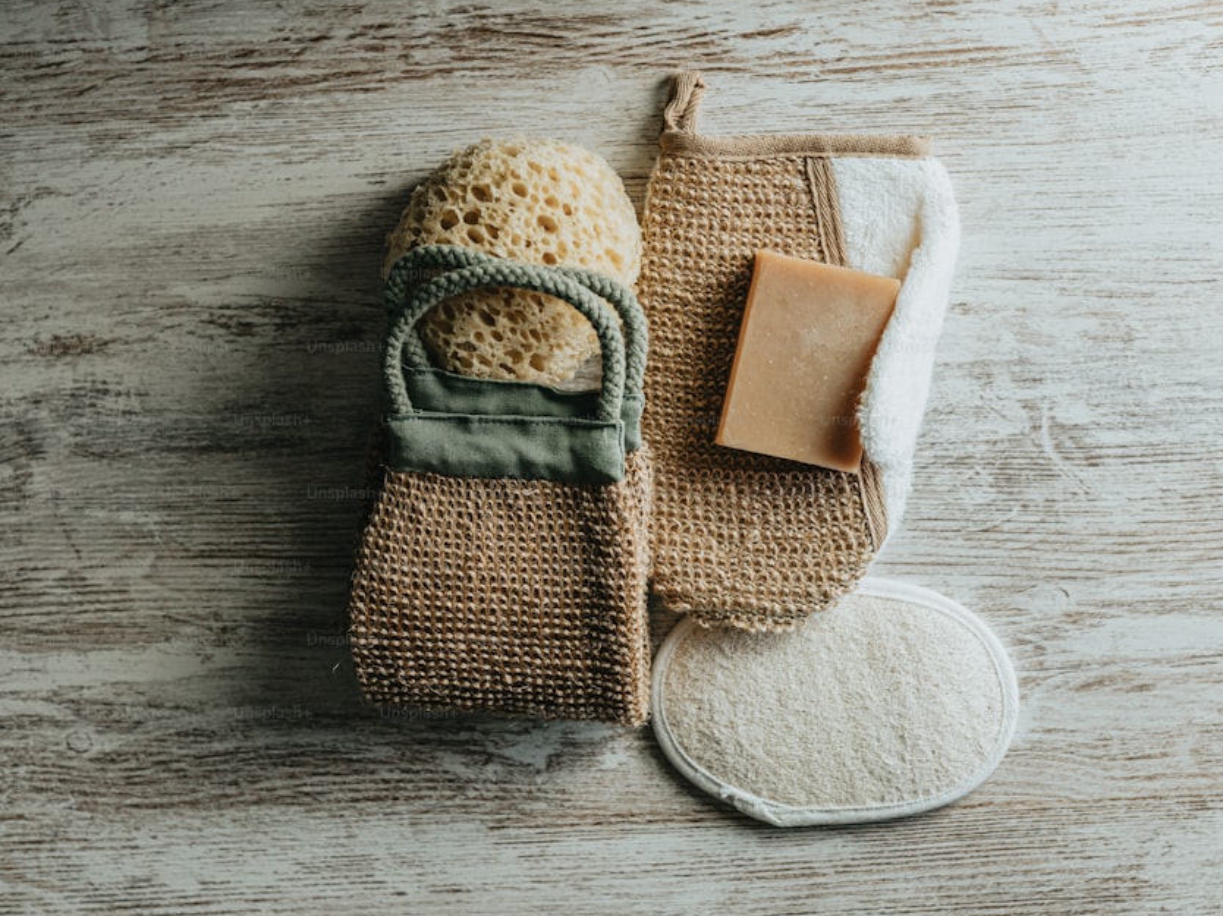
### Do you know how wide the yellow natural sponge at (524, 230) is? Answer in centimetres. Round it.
9

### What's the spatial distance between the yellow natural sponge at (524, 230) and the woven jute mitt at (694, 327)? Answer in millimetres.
86

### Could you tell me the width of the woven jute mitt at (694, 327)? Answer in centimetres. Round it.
11

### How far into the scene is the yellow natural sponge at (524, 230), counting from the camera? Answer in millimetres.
464

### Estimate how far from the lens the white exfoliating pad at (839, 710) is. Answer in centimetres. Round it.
52

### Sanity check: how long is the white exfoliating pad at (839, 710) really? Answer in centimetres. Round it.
16

